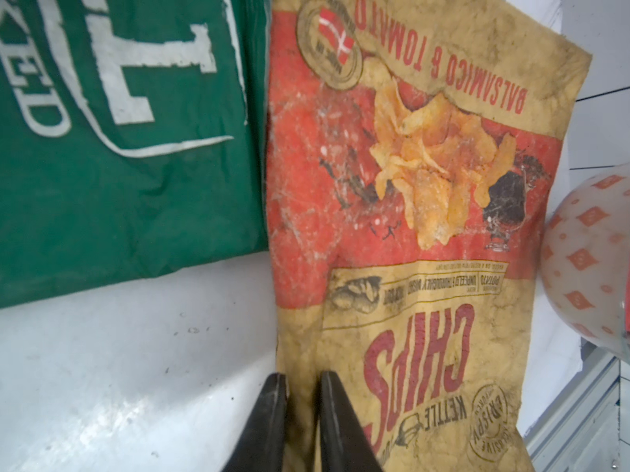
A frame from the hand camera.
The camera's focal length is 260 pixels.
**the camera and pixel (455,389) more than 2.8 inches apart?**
yes

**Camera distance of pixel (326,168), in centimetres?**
I'd say 9.2 centimetres.

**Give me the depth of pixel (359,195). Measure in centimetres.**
It's about 10.2 centimetres away.

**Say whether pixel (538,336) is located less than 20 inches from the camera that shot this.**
yes

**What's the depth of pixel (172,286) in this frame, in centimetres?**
Somewhere near 9.6 centimetres.

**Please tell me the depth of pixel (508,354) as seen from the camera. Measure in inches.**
7.2 inches from the camera.

